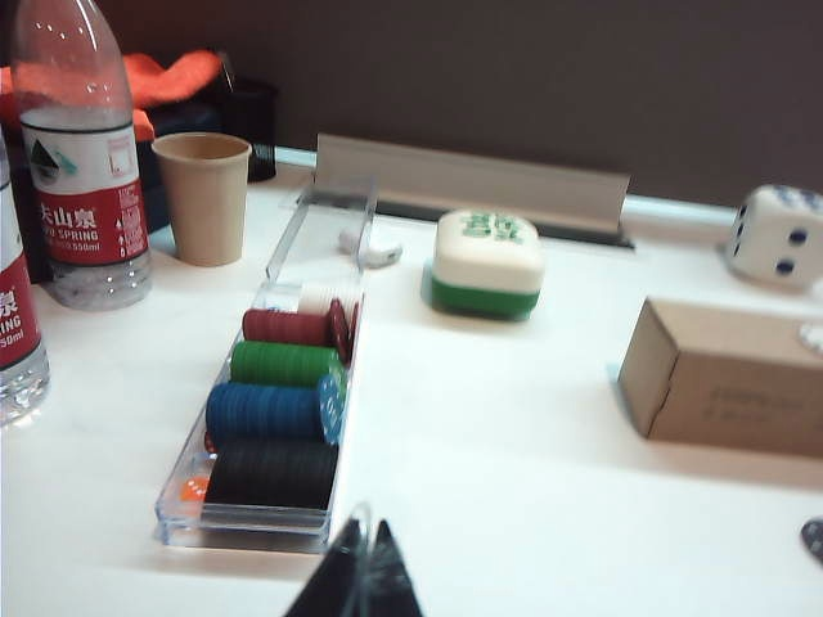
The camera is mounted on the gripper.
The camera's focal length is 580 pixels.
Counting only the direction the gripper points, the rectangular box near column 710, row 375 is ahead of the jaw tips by 8 in.
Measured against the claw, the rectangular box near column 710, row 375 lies right.
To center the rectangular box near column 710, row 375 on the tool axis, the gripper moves 7 in to the right and 5 in down.
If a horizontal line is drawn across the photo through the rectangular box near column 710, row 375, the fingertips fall below it.
